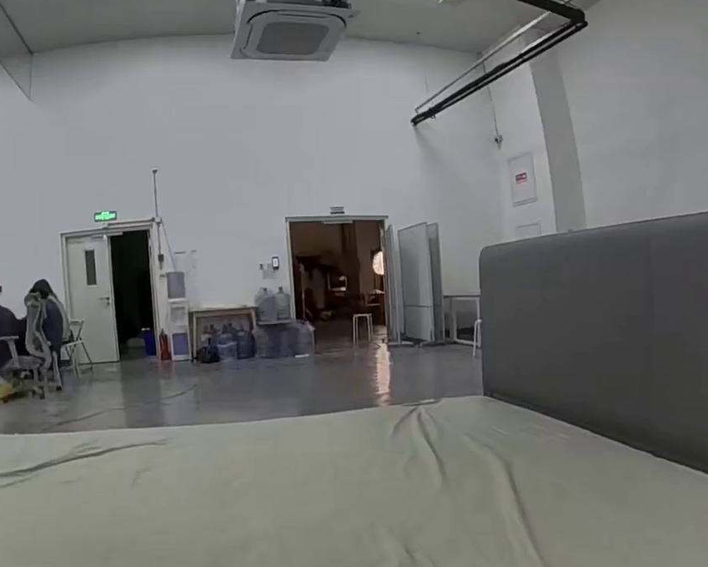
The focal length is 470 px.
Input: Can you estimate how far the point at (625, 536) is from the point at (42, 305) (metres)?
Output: It's about 5.123 metres.
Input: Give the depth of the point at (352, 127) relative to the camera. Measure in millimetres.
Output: Close to 7838 millimetres.
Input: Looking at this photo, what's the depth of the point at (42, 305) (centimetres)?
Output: The point at (42, 305) sits about 419.0 centimetres away.
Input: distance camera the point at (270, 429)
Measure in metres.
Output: Looks like 1.300 metres.
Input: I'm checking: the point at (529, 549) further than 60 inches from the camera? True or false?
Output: false
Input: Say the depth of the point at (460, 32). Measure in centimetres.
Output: 779.6 centimetres.
